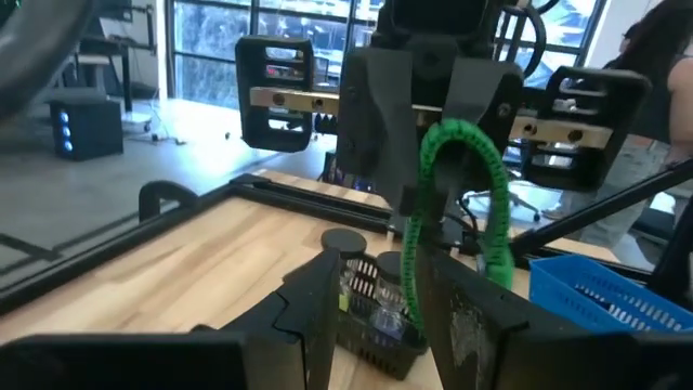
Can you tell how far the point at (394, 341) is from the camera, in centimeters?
30.2 cm.
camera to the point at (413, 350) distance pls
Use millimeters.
292 mm.
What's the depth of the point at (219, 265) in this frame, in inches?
17.8 in.
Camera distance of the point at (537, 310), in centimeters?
6.5 cm.
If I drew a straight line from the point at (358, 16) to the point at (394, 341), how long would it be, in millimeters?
4695 mm.
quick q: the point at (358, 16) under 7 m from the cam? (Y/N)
Y.
